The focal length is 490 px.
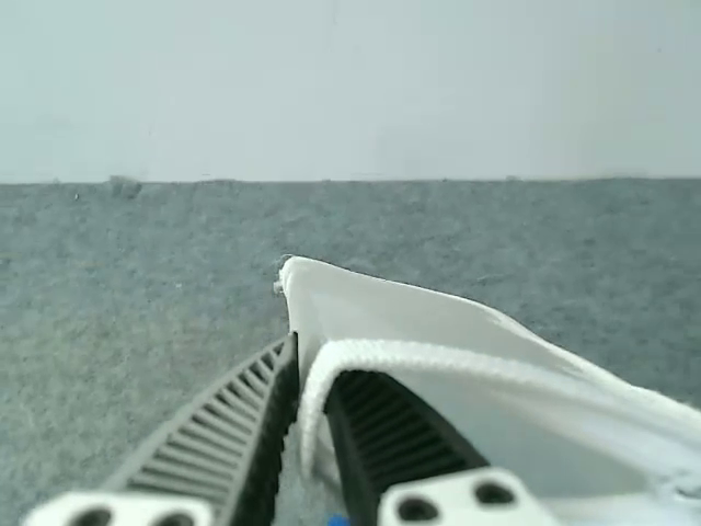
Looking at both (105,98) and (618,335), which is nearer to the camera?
(618,335)

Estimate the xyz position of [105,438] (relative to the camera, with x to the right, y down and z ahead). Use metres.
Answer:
(-0.150, 0.106, 0.306)

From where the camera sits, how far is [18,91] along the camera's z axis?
476mm

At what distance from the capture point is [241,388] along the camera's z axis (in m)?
0.10

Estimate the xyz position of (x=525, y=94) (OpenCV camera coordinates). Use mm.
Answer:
(164, -161, 463)

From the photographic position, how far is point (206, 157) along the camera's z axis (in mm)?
515

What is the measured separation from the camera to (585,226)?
426 millimetres

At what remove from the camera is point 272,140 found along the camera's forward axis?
50.3 centimetres

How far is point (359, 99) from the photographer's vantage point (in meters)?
0.47

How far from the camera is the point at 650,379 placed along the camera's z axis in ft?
1.07

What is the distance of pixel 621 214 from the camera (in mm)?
433

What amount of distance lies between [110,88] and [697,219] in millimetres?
545

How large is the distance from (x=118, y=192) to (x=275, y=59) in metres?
0.19

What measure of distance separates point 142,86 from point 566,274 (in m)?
0.41

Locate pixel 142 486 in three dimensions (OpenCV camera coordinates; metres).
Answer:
(-0.033, 0.035, 0.080)

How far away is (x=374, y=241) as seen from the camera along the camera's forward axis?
1.424 feet

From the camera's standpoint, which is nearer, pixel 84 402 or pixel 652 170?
pixel 84 402

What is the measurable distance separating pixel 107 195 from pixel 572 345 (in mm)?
417

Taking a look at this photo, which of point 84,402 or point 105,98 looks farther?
point 105,98

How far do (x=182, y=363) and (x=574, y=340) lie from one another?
10.79 inches

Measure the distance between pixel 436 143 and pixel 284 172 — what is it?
0.535 ft
